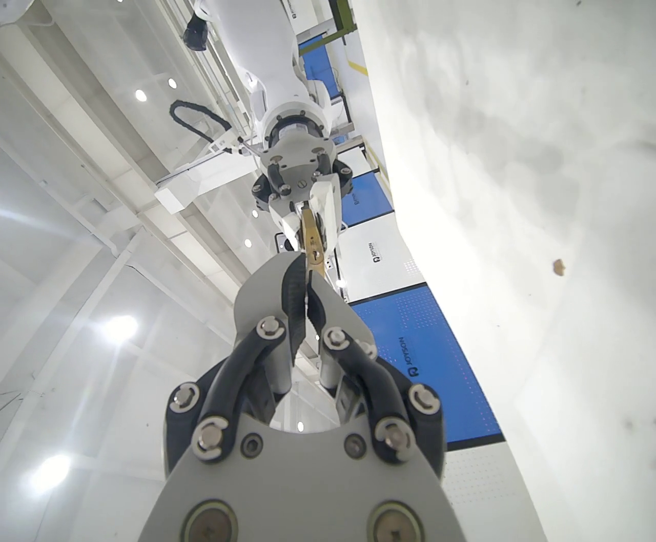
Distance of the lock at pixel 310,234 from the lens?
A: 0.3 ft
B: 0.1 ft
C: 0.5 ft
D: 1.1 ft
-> C
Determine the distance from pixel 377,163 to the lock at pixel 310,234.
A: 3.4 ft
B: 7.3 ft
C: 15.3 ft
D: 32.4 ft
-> C
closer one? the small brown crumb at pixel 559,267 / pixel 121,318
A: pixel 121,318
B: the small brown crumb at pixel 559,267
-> B
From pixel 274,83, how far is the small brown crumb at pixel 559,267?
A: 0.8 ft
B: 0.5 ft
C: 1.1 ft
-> C
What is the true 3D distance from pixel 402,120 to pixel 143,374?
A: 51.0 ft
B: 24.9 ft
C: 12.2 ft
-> C
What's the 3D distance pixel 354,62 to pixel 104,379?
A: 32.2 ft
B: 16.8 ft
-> B
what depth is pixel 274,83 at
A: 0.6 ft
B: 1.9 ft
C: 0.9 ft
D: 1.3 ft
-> C
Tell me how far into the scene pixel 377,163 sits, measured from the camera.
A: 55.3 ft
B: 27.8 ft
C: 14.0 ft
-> C
